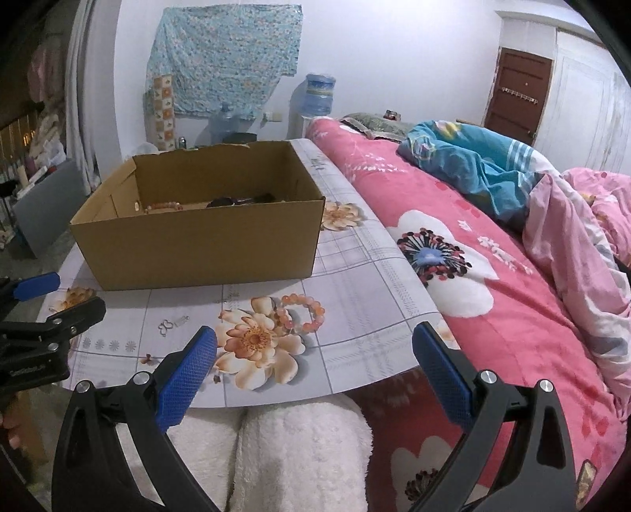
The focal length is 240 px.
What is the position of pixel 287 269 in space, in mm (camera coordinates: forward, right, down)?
(289, -30, 11)

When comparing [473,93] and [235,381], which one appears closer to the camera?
[235,381]

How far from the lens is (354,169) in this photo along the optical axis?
55.5 centimetres

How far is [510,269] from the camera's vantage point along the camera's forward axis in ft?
1.076

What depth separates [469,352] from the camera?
22.2 centimetres

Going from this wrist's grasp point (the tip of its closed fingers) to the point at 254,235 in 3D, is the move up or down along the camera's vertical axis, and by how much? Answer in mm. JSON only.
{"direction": "up", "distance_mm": 62}

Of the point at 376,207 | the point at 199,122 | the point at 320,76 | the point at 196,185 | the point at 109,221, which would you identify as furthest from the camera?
the point at 199,122

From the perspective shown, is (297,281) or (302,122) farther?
(302,122)

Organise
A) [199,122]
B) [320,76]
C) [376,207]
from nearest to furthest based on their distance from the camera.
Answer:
[376,207] < [320,76] < [199,122]

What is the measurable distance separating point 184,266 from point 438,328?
11.56 inches

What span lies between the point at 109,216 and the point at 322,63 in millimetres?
2125

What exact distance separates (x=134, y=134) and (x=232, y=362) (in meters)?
2.144

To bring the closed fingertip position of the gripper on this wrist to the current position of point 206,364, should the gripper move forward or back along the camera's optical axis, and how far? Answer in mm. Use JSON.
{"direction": "back", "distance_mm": 37}

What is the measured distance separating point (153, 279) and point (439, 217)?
18.69 inches

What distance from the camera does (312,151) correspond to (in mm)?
661

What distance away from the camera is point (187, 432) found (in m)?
0.158

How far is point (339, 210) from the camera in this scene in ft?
1.362

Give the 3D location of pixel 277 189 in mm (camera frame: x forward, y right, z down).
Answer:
(437, -65, -134)

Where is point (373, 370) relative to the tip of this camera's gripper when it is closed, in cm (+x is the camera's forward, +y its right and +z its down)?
(8.7, 5.8, 7.1)

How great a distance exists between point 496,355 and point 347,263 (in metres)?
0.231

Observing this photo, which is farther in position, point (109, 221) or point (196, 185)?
point (196, 185)

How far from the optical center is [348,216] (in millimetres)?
401

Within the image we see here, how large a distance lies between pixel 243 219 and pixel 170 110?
205.6cm

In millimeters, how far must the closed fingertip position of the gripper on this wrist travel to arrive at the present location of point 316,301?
145

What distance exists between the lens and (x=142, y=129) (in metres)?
1.511

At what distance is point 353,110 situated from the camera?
191.0cm

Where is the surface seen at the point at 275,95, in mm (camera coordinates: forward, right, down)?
(1737, -318, -1430)
